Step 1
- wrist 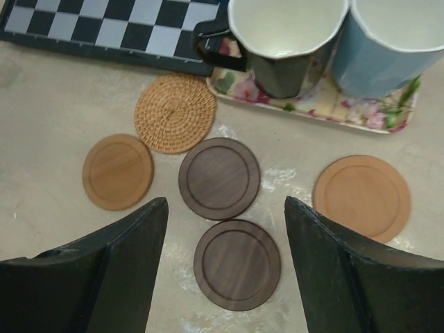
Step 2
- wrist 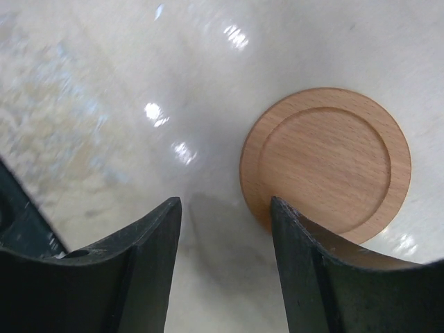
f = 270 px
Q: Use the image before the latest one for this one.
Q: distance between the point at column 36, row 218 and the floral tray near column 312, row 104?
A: 354 millimetres.
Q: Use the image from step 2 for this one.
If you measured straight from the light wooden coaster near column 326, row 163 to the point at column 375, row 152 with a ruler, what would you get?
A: 25 millimetres.
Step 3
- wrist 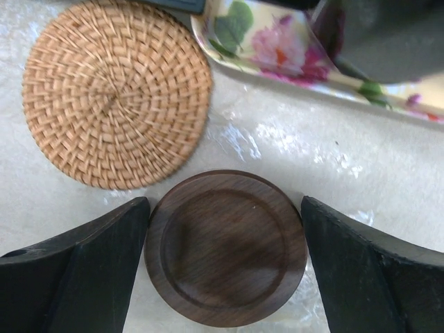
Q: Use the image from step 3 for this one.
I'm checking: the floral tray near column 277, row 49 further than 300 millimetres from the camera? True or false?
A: False.
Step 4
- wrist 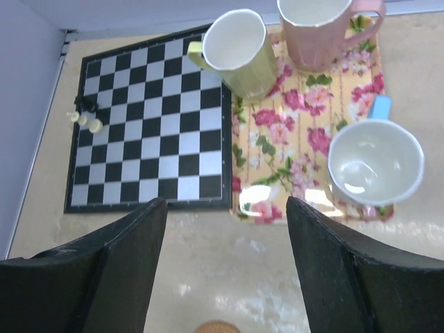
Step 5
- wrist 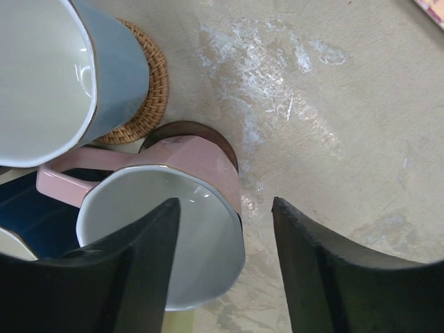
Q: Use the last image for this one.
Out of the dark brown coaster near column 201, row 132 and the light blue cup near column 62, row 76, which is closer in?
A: The light blue cup.
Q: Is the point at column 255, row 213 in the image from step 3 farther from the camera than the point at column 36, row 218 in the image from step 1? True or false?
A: False.
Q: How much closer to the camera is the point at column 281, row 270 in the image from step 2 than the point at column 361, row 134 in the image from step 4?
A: 156 millimetres.
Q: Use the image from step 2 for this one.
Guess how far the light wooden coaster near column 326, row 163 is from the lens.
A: 146 millimetres.
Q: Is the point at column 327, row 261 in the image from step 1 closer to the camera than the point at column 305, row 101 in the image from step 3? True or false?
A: True.
